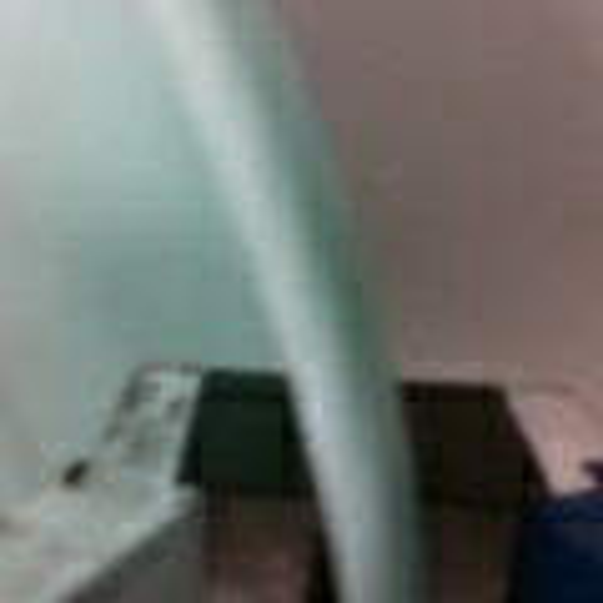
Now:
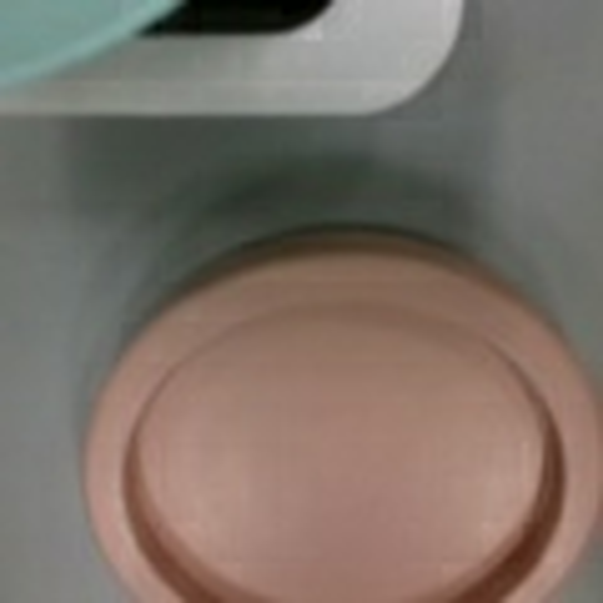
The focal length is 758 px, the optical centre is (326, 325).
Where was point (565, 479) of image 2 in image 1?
out of view
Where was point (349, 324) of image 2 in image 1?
out of view
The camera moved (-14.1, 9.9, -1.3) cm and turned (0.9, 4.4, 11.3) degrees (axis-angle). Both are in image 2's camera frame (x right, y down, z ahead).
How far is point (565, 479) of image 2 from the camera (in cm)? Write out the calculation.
In image 1: out of view, so can't triangulate
Estimated depth ≈ 19.4 cm
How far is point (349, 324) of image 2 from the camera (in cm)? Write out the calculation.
In image 1: out of view, so can't triangulate
Estimated depth ≈ 18.9 cm
